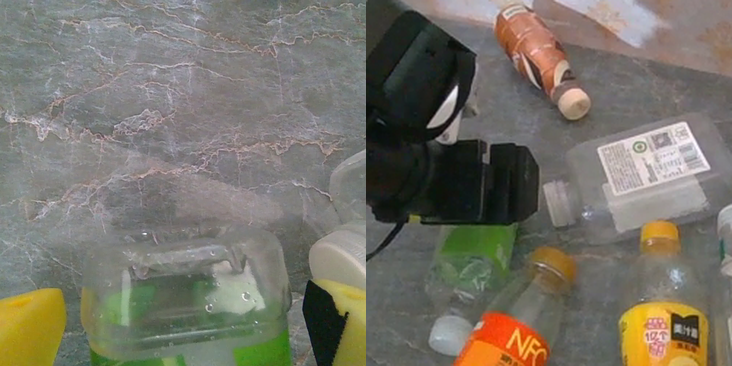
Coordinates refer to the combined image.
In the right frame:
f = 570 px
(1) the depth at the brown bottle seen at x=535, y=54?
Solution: 627 millimeters.
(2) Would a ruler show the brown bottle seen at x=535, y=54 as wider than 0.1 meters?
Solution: no
